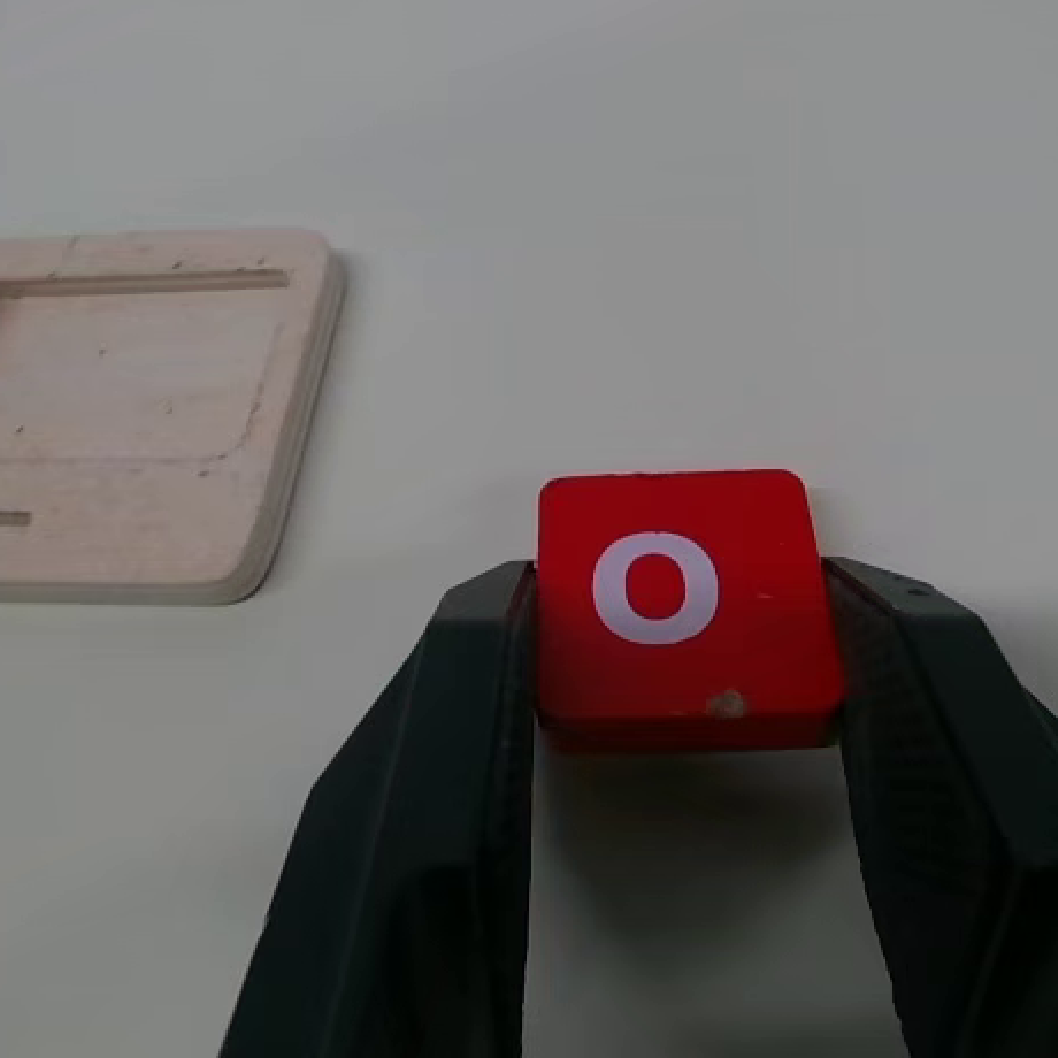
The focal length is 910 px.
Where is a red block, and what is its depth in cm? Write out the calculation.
Location: (684, 610)
Edges: (684, 475), (692, 749)
Size in the image = √((692 − 684)² + (749 − 475)²) = 274 px
Real size ≈ 2.9 cm
Distance = focal length × real size ÷ size in the image = 910 × 2.9 ÷ 274 = 9.6 cm
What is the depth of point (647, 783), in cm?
10.1
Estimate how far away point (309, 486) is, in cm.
12.1
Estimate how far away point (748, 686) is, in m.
0.087
